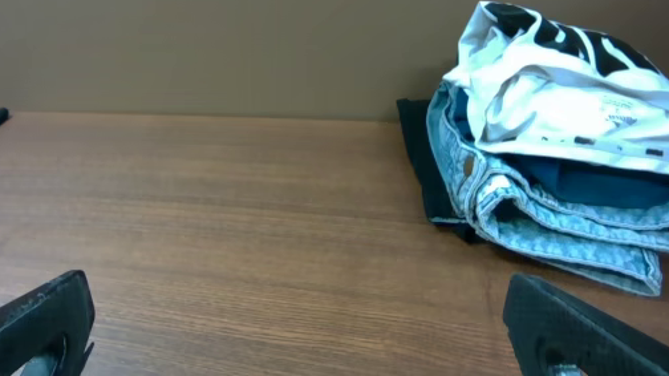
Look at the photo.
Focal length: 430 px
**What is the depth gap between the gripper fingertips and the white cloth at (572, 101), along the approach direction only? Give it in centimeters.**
25.5 cm

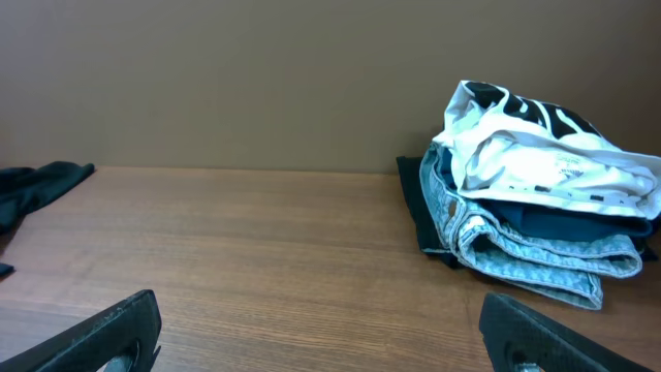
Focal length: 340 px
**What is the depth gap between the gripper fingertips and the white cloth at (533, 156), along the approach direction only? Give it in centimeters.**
25.8 cm

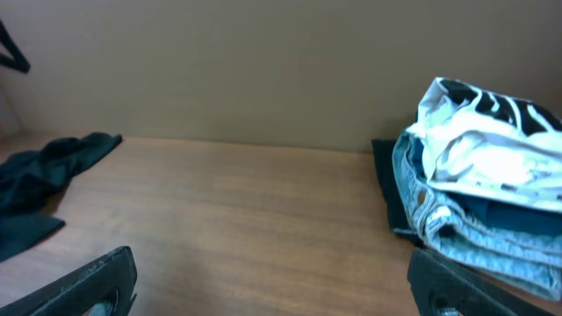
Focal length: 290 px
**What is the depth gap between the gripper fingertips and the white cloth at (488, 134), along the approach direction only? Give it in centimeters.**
24.1 cm

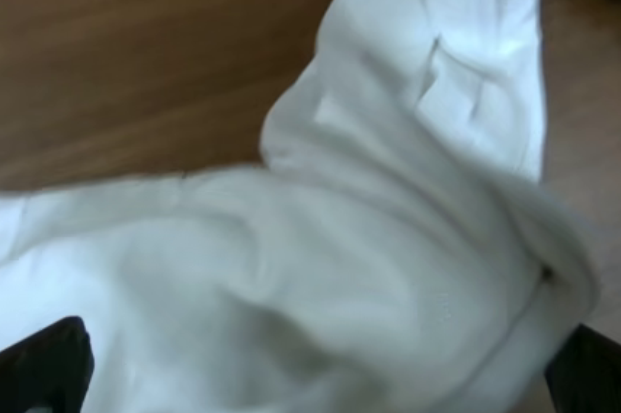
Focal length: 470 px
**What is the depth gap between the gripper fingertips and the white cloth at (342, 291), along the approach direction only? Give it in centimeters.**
9.5 cm

